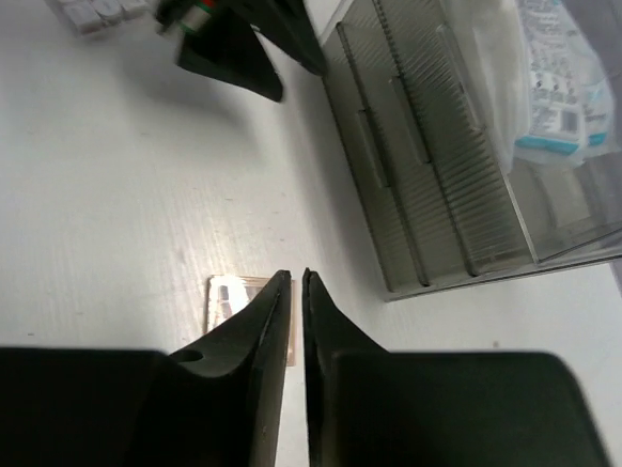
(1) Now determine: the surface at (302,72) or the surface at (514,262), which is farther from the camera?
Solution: surface at (302,72)
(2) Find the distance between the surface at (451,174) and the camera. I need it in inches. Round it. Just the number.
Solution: 11
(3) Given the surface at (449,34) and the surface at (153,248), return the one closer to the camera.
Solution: surface at (449,34)
